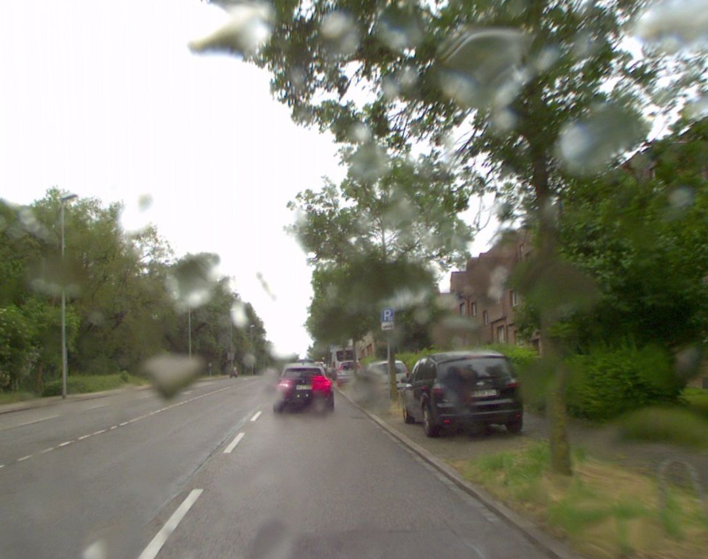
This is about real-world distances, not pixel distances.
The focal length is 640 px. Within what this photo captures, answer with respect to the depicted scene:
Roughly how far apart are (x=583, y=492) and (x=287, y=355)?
13.0m

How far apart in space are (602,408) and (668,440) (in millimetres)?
2599

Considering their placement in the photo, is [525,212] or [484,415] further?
[484,415]

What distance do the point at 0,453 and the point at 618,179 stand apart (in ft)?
35.1

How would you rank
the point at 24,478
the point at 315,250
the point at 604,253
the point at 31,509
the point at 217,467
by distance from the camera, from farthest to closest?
1. the point at 315,250
2. the point at 604,253
3. the point at 217,467
4. the point at 24,478
5. the point at 31,509

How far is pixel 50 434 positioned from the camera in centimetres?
1347

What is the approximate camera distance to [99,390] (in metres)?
38.1

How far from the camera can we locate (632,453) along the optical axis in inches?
373

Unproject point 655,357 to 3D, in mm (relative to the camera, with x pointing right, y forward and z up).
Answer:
(5655, 12783, -1525)

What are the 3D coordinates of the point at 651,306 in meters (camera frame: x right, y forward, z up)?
(5.83, 13.48, -0.60)

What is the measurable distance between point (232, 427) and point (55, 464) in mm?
5842

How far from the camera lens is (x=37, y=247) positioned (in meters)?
43.8

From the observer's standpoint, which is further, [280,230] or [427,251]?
[427,251]

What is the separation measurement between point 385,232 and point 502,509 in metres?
14.8

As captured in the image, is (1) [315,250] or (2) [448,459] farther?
(1) [315,250]

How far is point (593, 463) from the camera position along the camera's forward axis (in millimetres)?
7718

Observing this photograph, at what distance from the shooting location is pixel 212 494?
6.97m

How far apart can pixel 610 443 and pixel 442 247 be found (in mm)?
10746

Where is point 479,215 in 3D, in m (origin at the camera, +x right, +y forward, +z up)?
(1.60, 8.87, 0.80)

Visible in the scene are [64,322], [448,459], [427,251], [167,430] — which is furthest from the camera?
[64,322]

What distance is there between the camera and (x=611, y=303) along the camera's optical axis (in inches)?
513

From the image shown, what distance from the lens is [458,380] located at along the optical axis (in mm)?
11943

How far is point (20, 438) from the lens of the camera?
12722 millimetres
